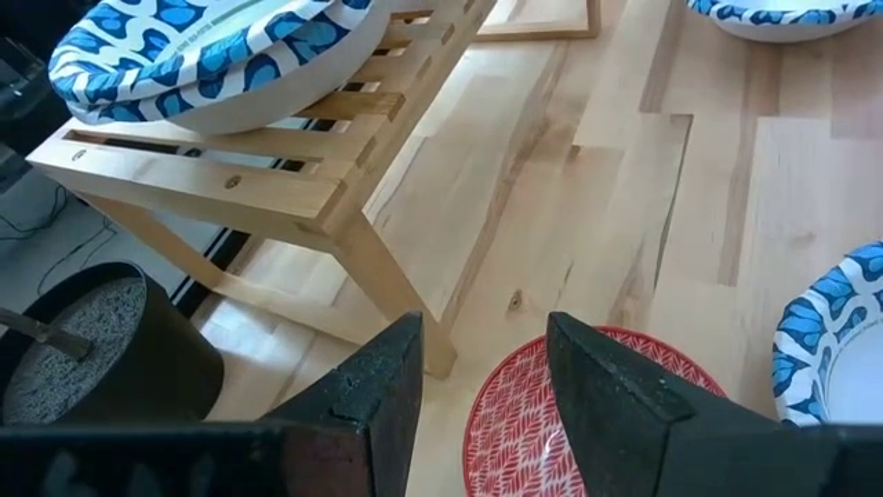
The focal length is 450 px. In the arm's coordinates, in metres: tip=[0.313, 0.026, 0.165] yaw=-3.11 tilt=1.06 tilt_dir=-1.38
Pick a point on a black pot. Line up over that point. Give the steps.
Black pot: pixel (160, 381)
Spot straight below the gripper: (547, 476)
Gap right in the picture: about -0.234 m
Gap up in the picture: about 0.062 m
Picture right, in the arm's axes = (cos(yaw), sin(yaw)) = (cos(-3.11), sin(-3.11)) = (-1.000, -0.032)
Picture up, in the arm's axes = (-sin(yaw), cos(yaw)) = (0.032, -1.000)
Move = gap right * picture right + gap up * picture up = -0.234 * (-1.000, -0.032) + 0.062 * (0.032, -1.000) = (0.236, -0.055) m
Goal = tip + move = (0.313, 0.026) + (0.236, -0.055) = (0.549, -0.029) m
Length of the move = sqrt(0.236^2 + (-0.055)^2) = 0.242 m
Lined up before the move (within 0.02 m)? 0.242 >= 0.02, so no
